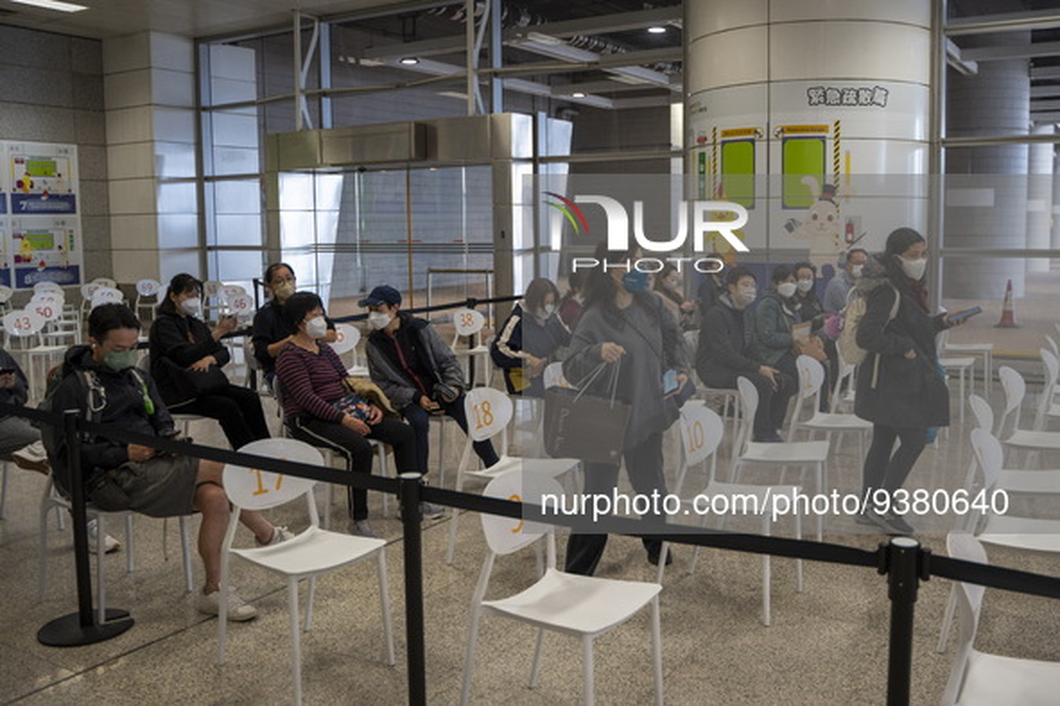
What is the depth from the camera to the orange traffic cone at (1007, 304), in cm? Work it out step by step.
Opposite edges: (1012, 281), (1000, 328)
Real span across the view ≈ 21.7 cm
Span in the image = √((1012 − 1000)² + (328 − 281)²) = 49 px
Focal length ≈ 1040 px
Distance = focal length × real span / span in the image = 1040 × 21.7 / 49 = 460.6 cm
